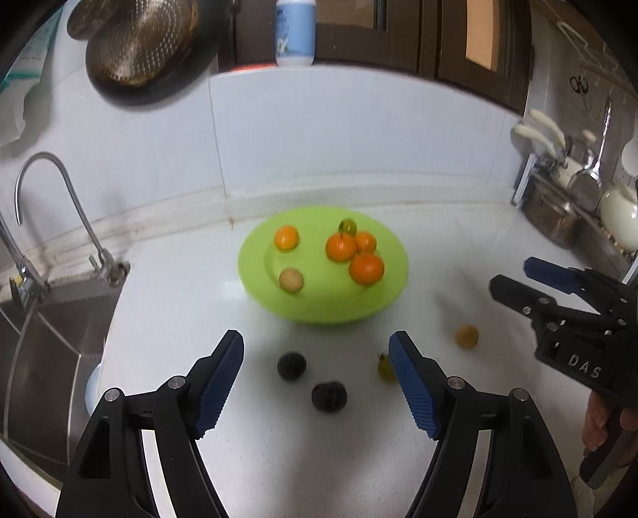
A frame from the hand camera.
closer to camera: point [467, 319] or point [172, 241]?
Point [467, 319].

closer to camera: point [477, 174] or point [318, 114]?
Point [318, 114].

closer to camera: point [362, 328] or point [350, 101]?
Point [362, 328].

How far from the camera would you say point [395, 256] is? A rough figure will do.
0.31 metres.

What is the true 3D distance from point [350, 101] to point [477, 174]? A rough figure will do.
0.35 metres.

